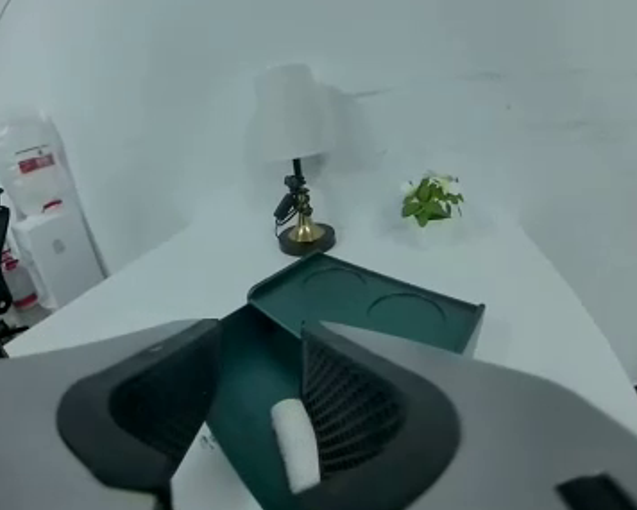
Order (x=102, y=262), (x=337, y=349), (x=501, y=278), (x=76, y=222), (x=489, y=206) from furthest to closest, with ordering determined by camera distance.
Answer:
(x=102, y=262)
(x=76, y=222)
(x=489, y=206)
(x=501, y=278)
(x=337, y=349)

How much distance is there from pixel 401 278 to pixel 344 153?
0.308m

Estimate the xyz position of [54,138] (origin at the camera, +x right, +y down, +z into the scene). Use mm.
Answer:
(-1244, -487, 827)

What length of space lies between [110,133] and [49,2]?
815 mm

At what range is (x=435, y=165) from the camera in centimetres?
57.2

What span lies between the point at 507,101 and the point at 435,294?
0.459 metres

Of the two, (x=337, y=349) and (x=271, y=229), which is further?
(x=271, y=229)

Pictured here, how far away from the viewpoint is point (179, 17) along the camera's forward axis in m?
0.491

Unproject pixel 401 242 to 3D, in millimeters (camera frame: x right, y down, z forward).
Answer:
(184, -24, 607)

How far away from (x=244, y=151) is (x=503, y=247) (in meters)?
0.651

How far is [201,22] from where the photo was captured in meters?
0.494

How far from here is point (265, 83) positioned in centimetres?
44.3

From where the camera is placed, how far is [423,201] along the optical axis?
51.0 centimetres

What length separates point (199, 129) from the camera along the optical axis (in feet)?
2.149

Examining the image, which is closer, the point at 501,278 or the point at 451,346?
the point at 451,346

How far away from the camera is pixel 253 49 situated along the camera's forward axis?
0.515m

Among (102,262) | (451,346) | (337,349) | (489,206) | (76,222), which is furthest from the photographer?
(102,262)

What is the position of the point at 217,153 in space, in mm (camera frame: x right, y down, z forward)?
(-280, -280, 679)

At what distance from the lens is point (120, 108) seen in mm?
677

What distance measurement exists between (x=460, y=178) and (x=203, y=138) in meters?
0.675

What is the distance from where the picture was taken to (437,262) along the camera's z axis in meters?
0.529

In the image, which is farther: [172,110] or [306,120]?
[172,110]

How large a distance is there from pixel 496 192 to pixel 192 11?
89.8 centimetres
